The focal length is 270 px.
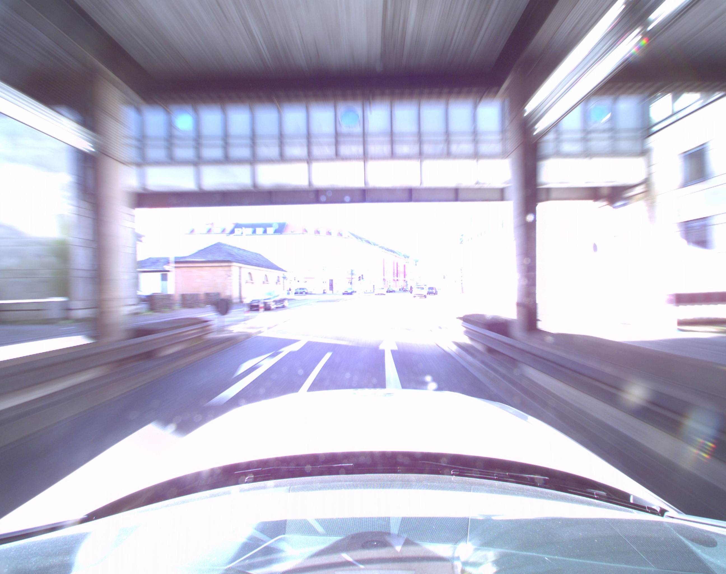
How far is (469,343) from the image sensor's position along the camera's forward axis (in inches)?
252

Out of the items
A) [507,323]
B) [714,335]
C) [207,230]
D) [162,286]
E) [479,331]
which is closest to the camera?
[507,323]

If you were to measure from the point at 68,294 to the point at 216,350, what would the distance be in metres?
9.65

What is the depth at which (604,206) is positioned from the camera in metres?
13.8

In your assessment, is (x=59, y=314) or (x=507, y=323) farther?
(x=59, y=314)

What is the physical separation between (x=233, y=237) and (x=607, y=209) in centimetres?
7139

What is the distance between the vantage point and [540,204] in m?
4.82

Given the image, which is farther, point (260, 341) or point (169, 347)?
point (260, 341)

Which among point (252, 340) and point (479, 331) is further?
point (252, 340)

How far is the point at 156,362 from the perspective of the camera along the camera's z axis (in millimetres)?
5240

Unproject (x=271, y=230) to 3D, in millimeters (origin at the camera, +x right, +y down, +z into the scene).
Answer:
(-24447, -13673, 68908)

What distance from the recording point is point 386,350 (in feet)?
21.1

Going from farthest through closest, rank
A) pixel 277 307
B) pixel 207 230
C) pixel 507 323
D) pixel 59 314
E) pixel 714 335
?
1. pixel 207 230
2. pixel 277 307
3. pixel 59 314
4. pixel 714 335
5. pixel 507 323

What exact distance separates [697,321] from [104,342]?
43.5 ft

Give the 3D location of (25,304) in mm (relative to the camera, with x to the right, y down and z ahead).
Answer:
(-14147, 765, 11225)

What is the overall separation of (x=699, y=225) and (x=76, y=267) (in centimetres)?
2636

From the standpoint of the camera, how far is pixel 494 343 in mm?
5060

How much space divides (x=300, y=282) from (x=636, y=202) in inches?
2481

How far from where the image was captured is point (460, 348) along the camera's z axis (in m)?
5.97

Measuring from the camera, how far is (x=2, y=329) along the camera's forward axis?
372 inches

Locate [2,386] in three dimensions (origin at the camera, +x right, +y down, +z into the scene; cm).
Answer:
(-424, 116, 316)

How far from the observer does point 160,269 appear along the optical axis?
33.7m

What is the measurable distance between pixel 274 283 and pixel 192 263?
11.3 meters
